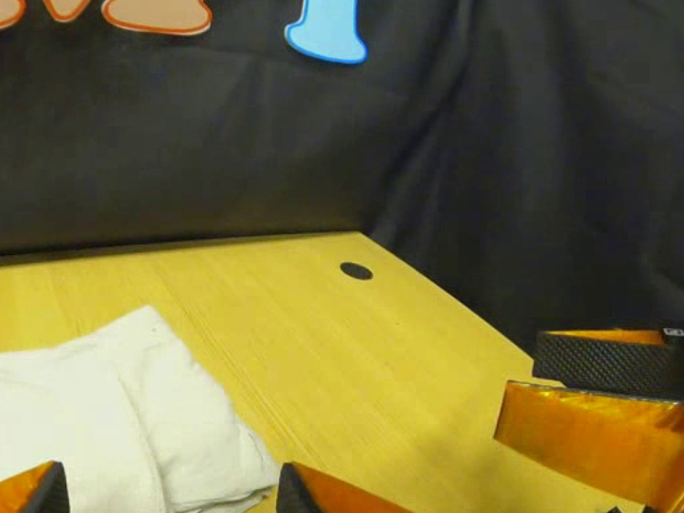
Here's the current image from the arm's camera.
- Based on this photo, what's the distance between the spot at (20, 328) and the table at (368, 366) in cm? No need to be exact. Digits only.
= 37
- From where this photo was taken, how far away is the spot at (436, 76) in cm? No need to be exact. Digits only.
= 73
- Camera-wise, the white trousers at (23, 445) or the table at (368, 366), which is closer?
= white trousers
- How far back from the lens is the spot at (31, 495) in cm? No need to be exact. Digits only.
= 8
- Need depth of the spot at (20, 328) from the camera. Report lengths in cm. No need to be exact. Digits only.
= 33
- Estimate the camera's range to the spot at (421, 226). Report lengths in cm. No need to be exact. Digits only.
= 92
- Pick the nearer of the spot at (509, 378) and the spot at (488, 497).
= spot at (488, 497)
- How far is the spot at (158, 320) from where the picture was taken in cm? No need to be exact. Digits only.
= 37
